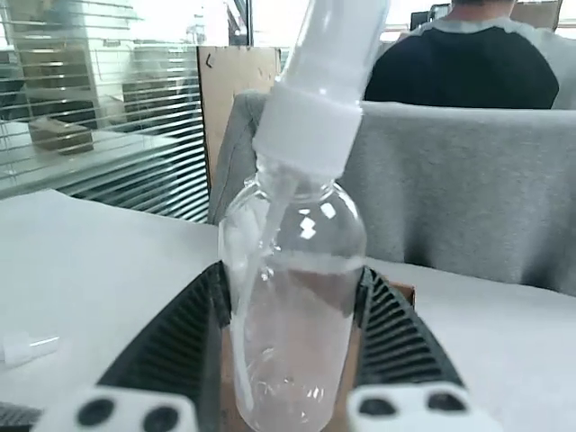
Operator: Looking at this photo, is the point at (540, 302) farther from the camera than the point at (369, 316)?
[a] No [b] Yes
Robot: b
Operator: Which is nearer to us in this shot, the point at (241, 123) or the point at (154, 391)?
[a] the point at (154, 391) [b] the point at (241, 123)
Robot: a
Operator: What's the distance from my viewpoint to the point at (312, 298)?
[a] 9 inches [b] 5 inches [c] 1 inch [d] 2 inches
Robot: b
